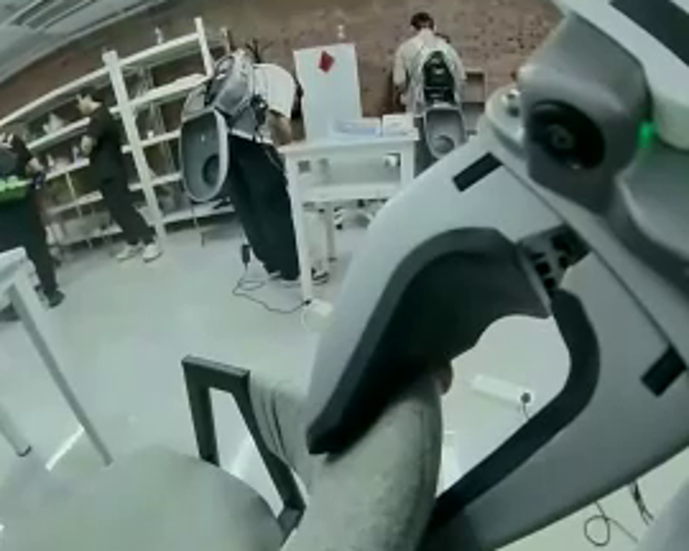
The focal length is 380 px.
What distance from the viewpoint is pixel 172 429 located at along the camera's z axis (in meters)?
1.201

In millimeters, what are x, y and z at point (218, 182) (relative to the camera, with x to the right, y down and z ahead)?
(-600, -483, 1906)

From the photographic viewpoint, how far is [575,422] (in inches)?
3.34

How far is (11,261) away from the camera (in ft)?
2.464

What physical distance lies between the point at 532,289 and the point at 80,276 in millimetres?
4004

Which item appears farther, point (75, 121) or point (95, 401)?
point (75, 121)

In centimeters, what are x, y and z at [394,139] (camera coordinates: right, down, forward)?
(21.4, -57.9, 171.9)

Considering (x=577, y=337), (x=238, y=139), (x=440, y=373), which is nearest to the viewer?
(x=577, y=337)

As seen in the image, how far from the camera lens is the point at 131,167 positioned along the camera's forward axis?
4.144 metres

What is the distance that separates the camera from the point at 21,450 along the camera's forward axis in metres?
1.066

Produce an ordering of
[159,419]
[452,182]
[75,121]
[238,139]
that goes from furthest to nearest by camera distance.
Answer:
1. [75,121]
2. [238,139]
3. [159,419]
4. [452,182]

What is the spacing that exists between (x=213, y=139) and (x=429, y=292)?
195.5 cm

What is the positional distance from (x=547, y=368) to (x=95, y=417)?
5.326 feet

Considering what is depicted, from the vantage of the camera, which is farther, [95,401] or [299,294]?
[299,294]

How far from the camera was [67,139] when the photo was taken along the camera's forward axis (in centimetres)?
398.9

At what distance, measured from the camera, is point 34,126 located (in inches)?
158.77

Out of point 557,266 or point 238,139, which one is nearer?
point 557,266

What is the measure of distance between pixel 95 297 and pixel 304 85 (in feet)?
8.255

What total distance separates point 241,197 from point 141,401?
1240mm

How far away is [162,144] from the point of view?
407.6 centimetres

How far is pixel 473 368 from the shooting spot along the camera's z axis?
143.0 centimetres

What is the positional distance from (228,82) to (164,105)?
9.568 feet

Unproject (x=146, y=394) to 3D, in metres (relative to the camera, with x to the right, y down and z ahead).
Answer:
(-0.829, 0.463, 1.417)
